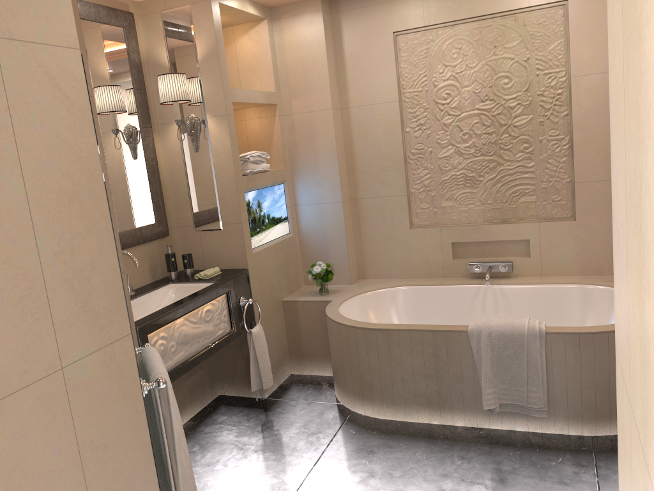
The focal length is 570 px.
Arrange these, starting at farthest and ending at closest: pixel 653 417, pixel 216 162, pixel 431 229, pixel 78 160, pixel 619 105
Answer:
pixel 431 229 → pixel 216 162 → pixel 78 160 → pixel 619 105 → pixel 653 417

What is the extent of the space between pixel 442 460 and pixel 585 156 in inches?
80.2

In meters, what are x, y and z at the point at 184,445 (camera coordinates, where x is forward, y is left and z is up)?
(1.89, 0.47, -0.67)

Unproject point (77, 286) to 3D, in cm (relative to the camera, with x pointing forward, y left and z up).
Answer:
(117, 52, -8)

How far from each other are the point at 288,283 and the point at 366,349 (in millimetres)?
1023

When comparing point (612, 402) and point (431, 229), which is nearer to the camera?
point (612, 402)

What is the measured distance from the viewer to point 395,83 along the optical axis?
382cm

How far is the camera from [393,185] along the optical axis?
396cm

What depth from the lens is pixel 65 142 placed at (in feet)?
3.80

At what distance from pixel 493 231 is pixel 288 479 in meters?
2.07

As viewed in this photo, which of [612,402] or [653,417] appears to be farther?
[612,402]

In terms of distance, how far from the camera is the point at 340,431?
10.2 feet

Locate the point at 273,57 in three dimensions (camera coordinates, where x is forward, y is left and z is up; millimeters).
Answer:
(3880, 370, 1288)

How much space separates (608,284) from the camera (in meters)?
3.38

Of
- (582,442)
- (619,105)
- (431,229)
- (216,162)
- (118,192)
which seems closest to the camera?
(619,105)

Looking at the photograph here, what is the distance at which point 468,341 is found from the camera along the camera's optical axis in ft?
9.50

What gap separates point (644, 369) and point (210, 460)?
2719 millimetres

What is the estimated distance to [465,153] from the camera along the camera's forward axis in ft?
12.4

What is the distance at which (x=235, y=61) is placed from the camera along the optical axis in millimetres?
3964

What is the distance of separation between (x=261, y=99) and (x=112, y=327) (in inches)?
106

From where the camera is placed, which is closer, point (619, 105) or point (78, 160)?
point (619, 105)

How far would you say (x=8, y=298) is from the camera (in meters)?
1.03

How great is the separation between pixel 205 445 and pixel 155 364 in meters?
1.60
